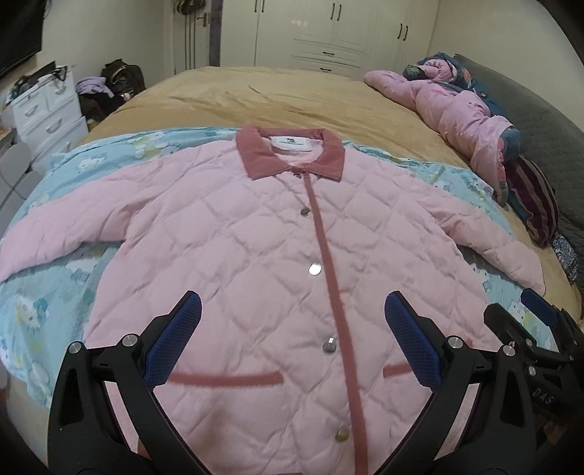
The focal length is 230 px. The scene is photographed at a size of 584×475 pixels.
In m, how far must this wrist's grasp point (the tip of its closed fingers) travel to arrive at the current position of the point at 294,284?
0.121

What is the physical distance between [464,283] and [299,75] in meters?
1.440

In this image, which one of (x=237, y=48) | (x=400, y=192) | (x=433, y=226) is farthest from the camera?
(x=237, y=48)

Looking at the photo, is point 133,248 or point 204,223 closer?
point 133,248

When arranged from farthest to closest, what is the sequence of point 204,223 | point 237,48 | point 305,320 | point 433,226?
point 237,48 → point 433,226 → point 204,223 → point 305,320

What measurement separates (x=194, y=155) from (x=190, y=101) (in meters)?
0.496

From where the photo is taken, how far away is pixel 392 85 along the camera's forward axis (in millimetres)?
1088

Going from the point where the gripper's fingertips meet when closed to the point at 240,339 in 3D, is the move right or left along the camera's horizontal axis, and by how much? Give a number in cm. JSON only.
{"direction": "left", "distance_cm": 4.9}

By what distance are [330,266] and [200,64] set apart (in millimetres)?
3064

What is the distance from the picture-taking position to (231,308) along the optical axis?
0.216 m

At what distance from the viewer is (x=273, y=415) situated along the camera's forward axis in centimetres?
14.7

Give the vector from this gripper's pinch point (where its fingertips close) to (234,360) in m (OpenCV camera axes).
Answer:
(-0.052, 0.083, 0.048)

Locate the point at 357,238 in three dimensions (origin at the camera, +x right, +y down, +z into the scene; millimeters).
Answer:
(93, 8, 309)

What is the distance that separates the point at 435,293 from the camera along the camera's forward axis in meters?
0.249

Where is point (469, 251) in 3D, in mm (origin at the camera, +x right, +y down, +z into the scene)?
(355, 38, 343)

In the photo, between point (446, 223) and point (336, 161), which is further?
point (336, 161)

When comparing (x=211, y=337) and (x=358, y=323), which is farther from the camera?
(x=358, y=323)

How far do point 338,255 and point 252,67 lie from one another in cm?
159.2

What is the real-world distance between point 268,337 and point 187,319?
12.6 centimetres

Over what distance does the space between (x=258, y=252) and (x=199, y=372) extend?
157 millimetres

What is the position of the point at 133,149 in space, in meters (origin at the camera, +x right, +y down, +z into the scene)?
(-0.393, -0.207, 0.427)

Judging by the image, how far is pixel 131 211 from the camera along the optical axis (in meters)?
0.274

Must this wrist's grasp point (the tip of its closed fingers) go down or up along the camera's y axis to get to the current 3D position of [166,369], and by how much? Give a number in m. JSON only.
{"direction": "down", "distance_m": 0.019}

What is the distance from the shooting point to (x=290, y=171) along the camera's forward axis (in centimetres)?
39.9

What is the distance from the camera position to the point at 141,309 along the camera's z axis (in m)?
0.191

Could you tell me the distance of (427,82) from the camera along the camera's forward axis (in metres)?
0.919

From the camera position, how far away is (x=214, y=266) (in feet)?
0.817
